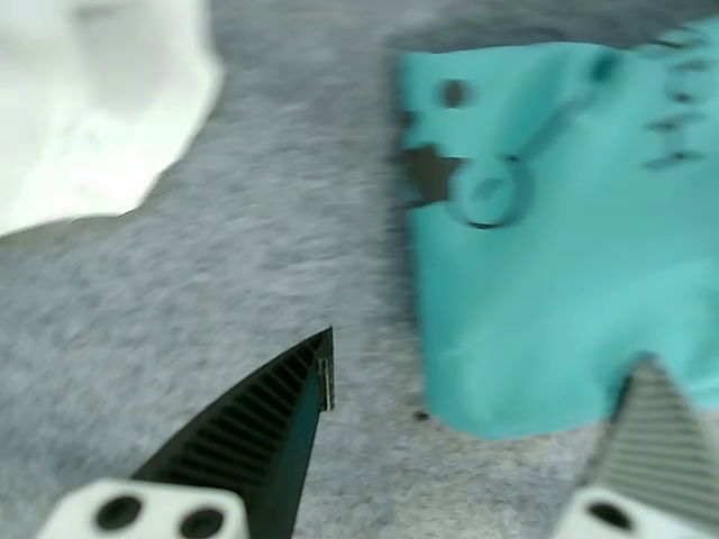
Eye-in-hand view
Depth to the surface at (205,173), please. Answer in m. Reply in plain English.
The depth is 0.190 meters.
Depth to the surface at (617,249), please. Answer in m. Reply in plain English.
The depth is 0.166 meters.
Depth to the surface at (633,521), please. Answer in m. Reply in plain English.
The depth is 0.071 meters.
Depth to the surface at (603,464), please. Answer in m. Reply in plain English.
The depth is 0.086 meters.
